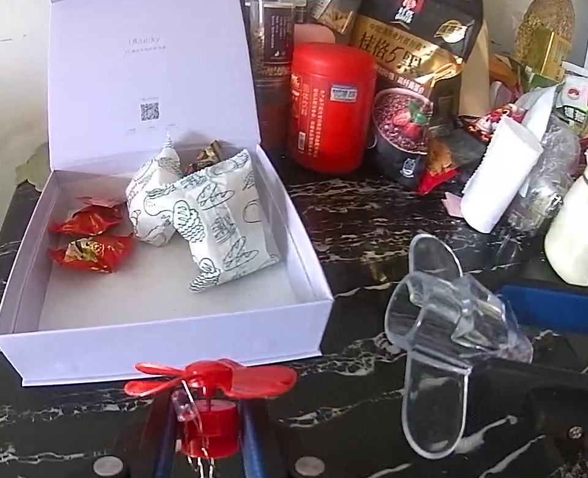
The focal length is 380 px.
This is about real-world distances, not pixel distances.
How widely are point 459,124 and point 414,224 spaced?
0.671ft

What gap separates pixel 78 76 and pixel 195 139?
0.152 meters

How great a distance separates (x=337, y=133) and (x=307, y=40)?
13.4 cm

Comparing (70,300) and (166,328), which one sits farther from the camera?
(70,300)

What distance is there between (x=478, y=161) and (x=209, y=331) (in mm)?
404

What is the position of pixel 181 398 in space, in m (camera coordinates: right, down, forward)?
(-0.030, 0.044, 0.094)

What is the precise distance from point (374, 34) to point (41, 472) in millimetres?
598

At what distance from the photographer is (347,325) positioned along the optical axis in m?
0.295

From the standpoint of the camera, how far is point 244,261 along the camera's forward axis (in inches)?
11.36

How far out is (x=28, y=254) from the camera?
24.9cm

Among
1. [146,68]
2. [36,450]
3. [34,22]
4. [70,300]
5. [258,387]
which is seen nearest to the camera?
[258,387]

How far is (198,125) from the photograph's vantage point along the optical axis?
37.4 cm

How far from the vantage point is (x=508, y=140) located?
35.9cm

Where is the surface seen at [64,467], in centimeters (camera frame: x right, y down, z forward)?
(-13.9, 14.2, 17.1)

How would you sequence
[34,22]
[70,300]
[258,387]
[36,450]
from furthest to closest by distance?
1. [34,22]
2. [70,300]
3. [36,450]
4. [258,387]

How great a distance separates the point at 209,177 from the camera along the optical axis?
0.290 m

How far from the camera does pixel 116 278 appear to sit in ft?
0.974

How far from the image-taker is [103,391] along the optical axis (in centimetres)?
21.9

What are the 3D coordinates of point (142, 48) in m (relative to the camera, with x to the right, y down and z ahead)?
(-0.152, -0.218, 0.354)

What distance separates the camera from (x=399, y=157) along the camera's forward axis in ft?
1.536

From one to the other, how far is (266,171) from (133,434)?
12.40 inches

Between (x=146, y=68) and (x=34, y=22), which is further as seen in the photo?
(x=34, y=22)

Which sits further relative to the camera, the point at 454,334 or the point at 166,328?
the point at 166,328
